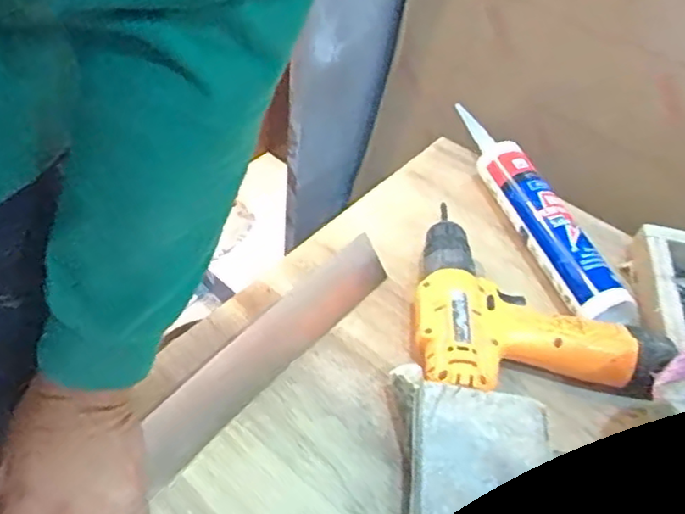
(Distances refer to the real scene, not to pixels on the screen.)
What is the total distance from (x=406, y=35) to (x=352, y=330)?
1.389 ft

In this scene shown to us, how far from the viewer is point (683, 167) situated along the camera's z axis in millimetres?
687

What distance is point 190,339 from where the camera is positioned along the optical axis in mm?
535

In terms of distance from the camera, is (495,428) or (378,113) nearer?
(495,428)

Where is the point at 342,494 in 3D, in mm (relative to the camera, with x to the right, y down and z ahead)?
(0, 168, 453)

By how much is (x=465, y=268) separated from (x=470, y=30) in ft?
1.12

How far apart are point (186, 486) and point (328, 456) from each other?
104 mm

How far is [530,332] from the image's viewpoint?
1.687ft

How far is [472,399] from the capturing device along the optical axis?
1.495 ft

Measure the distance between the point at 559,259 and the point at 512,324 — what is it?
0.10 meters

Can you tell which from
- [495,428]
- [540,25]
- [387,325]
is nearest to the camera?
[495,428]

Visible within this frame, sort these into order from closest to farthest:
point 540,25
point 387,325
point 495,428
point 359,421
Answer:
1. point 495,428
2. point 359,421
3. point 387,325
4. point 540,25

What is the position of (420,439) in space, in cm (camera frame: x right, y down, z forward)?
(5.2, 12.3, 43.2)

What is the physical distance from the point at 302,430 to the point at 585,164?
491 mm

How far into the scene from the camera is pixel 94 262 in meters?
0.33

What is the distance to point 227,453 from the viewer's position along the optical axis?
1.536 feet

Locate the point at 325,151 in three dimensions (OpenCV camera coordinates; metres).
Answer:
(-0.025, -0.150, 0.907)

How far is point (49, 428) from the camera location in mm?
372

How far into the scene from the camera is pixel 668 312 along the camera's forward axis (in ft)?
1.74

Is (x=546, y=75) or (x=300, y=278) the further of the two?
(x=546, y=75)

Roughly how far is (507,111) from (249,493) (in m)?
0.55

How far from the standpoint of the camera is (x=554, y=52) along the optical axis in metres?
0.76

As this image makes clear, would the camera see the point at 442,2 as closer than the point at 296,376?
No
